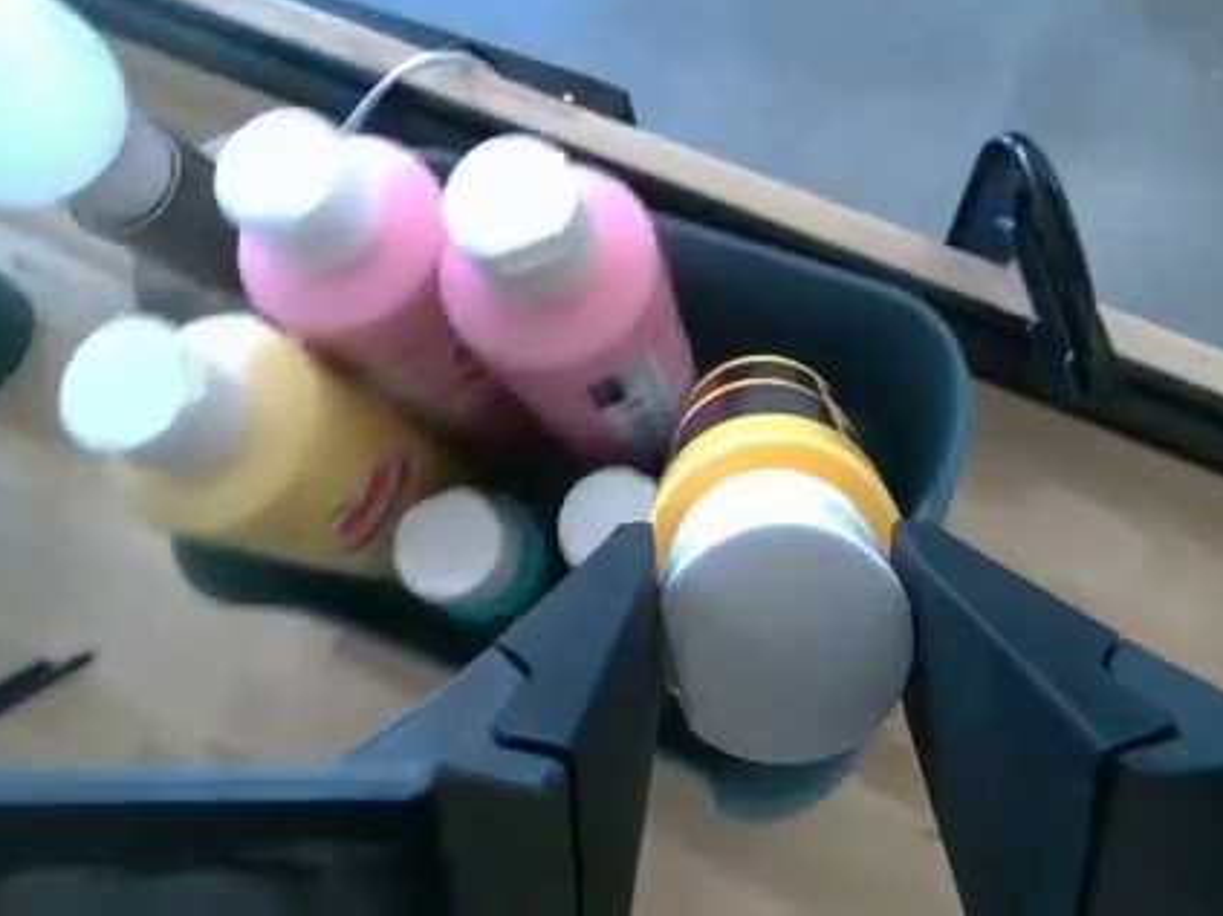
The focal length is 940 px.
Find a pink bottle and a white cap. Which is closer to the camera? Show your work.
Pink bottle: at (559, 307), depth: about 19.8 cm
White cap: at (148, 400), depth: about 17.6 cm
Comparison: 17.6 < 19.8
Closer to the camera: white cap
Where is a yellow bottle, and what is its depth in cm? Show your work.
Location: (264, 458)
Endpoints: (190, 536), (299, 348)
Size in the image = sqrt((299 - 190)^2 + (536 - 348)^2) = 217 px
Actual size: about 4.6 cm
Distance = focal length * actual size / size in the image = 940 * 4.6 / 217 = 19.9 cm
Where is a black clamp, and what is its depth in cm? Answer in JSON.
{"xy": [1016, 223], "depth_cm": 31.5}
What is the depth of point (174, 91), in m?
0.40
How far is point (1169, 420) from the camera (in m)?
0.31
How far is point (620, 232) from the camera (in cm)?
20.4
